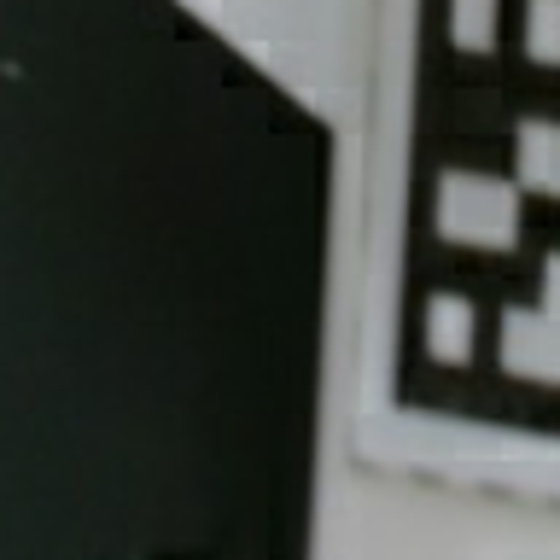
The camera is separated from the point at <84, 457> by 4.1 in.
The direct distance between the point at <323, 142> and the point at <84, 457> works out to 1.3 in.
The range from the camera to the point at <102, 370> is 4.1 in.
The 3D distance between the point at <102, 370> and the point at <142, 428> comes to 0.2 in.
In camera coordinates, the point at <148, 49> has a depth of 3.7 in.
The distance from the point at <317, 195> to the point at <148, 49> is 0.7 in.
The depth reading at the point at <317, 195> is 3.7 in.
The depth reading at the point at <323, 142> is 3.7 in.
